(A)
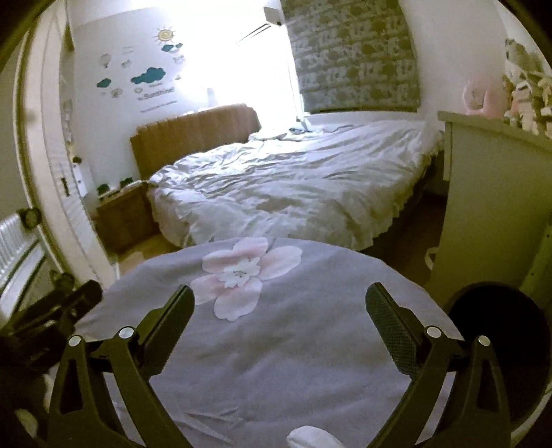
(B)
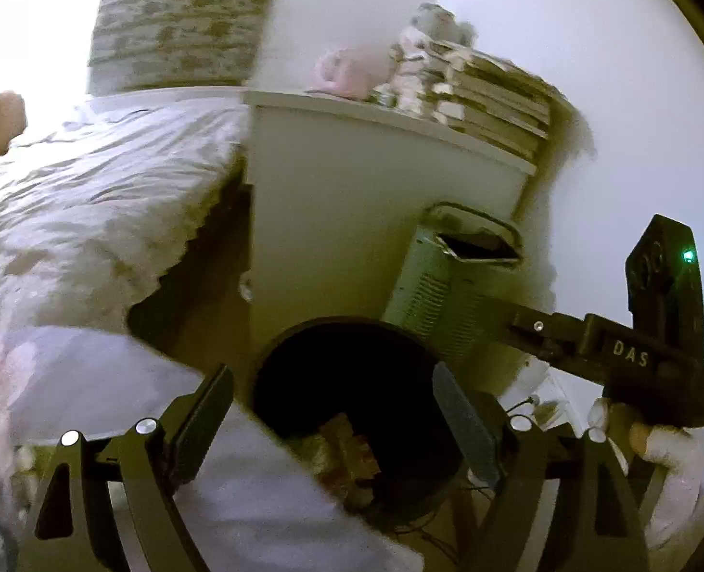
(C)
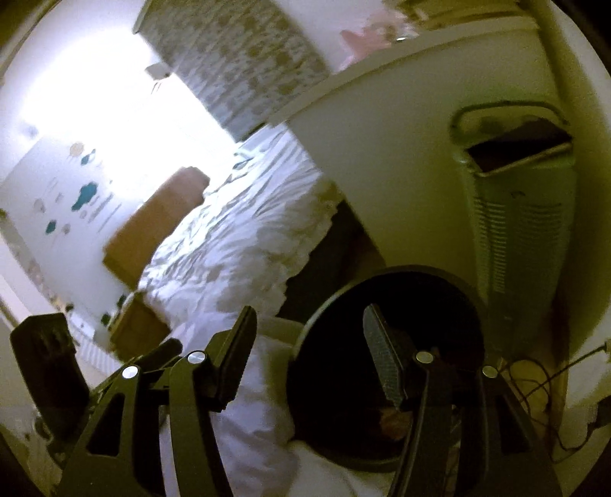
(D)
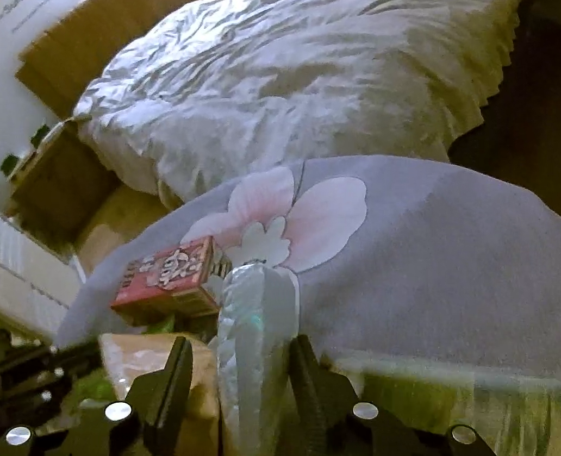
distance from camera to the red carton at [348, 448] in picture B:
484 millimeters.
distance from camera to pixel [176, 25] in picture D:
1710 millimeters.
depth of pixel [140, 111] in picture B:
1207 millimeters.
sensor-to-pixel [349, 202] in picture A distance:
629 millimeters.
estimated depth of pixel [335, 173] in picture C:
530 millimeters.
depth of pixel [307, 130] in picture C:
461 millimeters.
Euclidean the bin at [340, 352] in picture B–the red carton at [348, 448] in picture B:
204 millimeters.
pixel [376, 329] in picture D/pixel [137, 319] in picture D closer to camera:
Pixel [376, 329] in picture D.
